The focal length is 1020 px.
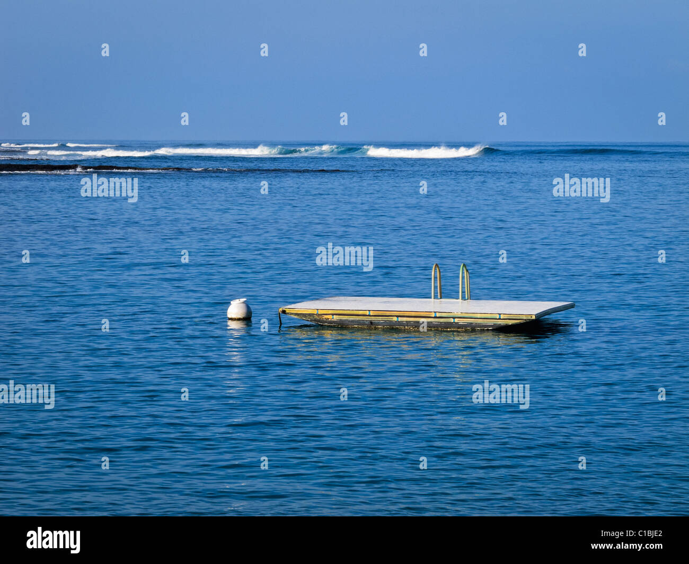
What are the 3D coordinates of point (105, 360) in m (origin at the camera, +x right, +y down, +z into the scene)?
(-5.53, 1.82, 23.53)

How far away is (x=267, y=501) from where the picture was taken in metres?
14.4

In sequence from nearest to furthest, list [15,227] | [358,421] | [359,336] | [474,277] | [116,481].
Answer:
1. [116,481]
2. [358,421]
3. [359,336]
4. [474,277]
5. [15,227]

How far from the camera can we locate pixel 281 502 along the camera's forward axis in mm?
14320

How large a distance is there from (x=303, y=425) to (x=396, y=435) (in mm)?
1706

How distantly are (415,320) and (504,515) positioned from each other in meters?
12.5

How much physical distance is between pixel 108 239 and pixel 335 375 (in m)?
32.3

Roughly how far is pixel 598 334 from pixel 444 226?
33.0m

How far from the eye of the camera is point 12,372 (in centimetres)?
2236

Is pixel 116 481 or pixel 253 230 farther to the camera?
pixel 253 230

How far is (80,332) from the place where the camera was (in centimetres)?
2695

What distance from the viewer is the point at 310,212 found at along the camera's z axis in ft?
219

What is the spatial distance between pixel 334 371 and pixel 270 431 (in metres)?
4.72

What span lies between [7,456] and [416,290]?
19.7m

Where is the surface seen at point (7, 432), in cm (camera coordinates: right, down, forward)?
(-595, 266, 1794)

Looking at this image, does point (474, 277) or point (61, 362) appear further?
point (474, 277)

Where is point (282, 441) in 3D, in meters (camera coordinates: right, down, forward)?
(-1.05, 2.69, 17.08)

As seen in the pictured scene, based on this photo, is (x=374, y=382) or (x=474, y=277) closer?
(x=374, y=382)

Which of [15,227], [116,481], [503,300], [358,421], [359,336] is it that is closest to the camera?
[116,481]

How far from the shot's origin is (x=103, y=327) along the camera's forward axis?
2775cm

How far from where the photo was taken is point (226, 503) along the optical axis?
47.1 feet

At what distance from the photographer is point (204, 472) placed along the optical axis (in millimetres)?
15508

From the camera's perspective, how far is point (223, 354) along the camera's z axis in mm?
24344
